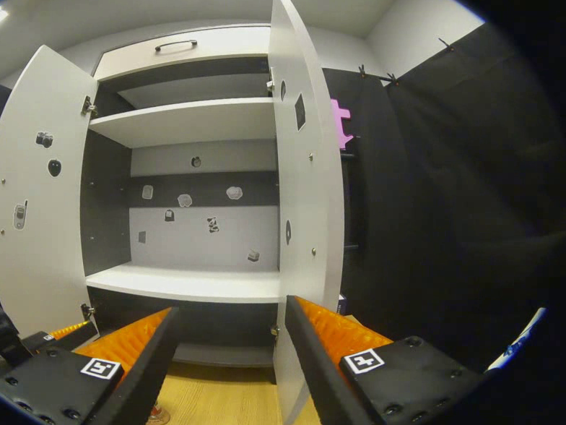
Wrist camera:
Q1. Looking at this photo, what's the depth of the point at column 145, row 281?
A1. roughly 0.472 m

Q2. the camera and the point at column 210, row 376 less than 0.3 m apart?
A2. no

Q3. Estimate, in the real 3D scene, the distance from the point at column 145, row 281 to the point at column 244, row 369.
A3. roughly 0.437 m

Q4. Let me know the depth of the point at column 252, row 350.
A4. roughly 0.538 m

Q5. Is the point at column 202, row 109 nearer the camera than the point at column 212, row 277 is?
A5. yes

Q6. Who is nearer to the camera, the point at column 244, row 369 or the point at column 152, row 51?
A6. the point at column 152, row 51

